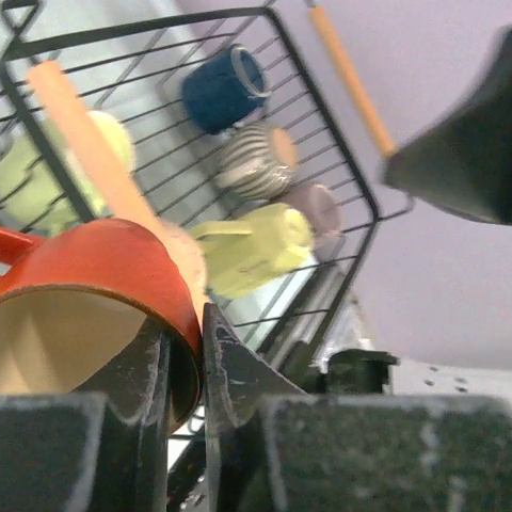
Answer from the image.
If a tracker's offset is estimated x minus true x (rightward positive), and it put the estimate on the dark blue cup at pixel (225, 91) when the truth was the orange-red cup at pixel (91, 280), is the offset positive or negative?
Positive
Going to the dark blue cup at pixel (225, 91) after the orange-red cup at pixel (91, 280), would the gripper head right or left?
Right
